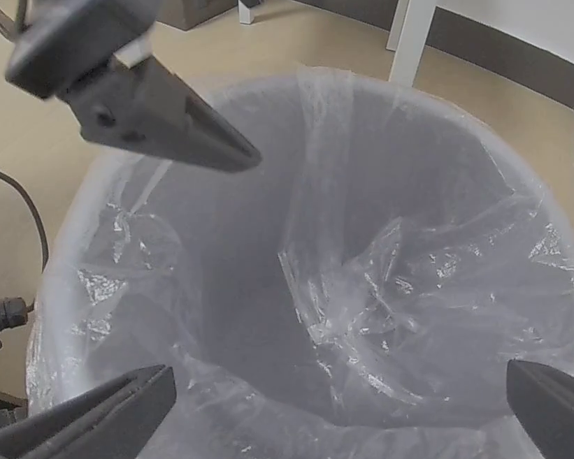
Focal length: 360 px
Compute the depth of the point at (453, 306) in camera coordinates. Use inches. 7.5
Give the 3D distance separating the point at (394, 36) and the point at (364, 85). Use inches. 22.5
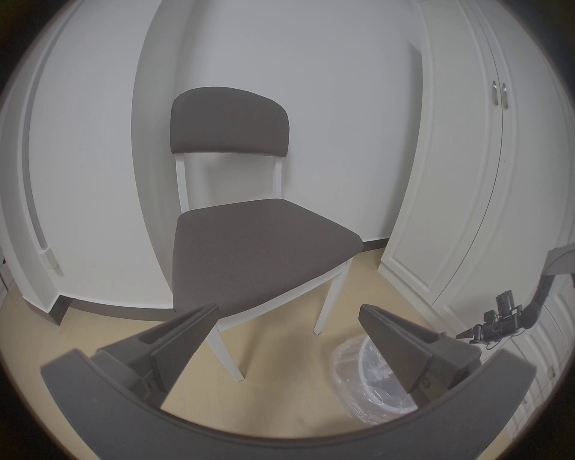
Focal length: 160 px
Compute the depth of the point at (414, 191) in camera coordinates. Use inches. 24.2
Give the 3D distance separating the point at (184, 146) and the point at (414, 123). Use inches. 50.2
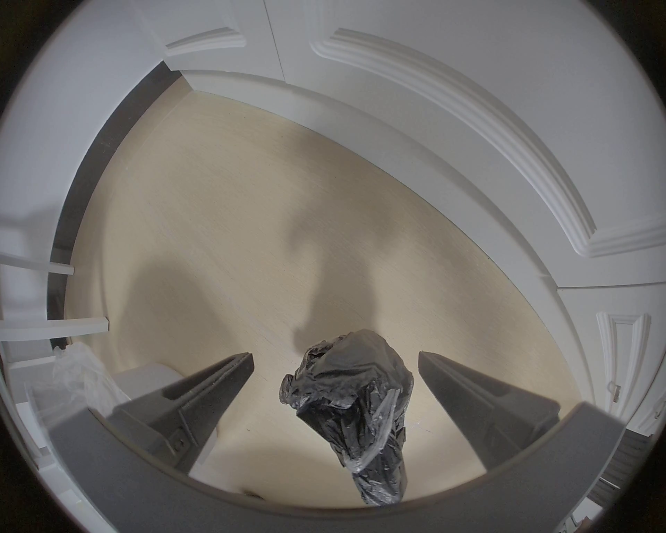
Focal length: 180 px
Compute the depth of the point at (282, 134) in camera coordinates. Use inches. 9.3
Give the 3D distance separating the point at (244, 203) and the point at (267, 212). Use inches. 1.6
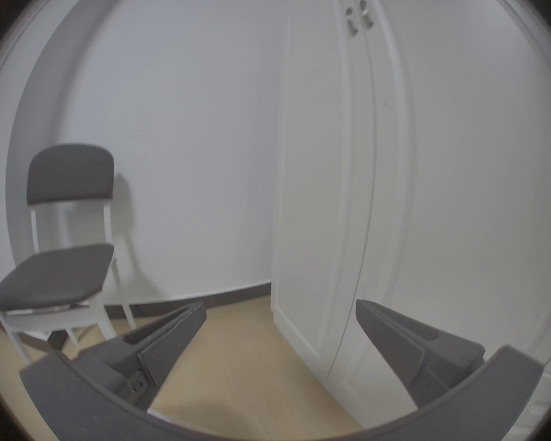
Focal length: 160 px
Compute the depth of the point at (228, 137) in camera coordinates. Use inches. 27.2
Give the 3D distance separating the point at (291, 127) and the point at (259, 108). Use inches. 14.9
